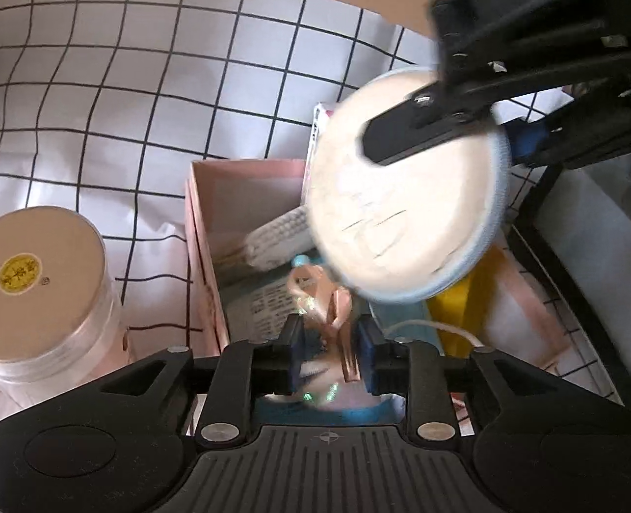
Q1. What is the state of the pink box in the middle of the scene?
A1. Open, with items inside

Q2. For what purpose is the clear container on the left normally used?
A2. It is normally used for storing small items or substances.

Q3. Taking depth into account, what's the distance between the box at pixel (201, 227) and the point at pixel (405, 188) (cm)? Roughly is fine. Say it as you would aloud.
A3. Eleven centimetres.

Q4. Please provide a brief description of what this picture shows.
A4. Black gripper jaws are positioned over a pink box of assorted small items on a white cloth with black grid lines, with a round pale object at the upper right and a clear jar with a beige lid to the left.

